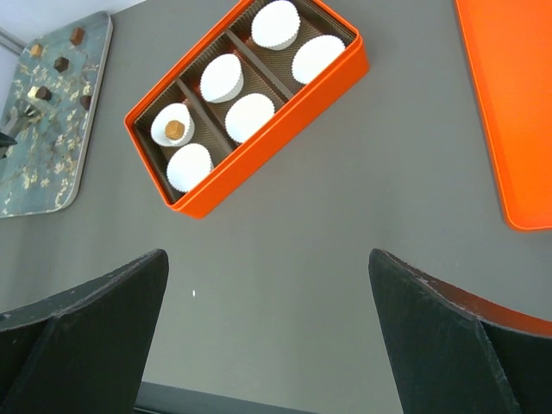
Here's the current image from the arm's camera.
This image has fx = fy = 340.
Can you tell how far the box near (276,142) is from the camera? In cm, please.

44.1

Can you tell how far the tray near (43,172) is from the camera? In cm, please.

66.5

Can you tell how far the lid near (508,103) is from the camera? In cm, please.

35.7

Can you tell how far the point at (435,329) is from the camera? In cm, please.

8.9

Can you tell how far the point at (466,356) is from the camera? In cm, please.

7.5

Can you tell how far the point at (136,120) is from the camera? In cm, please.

52.6

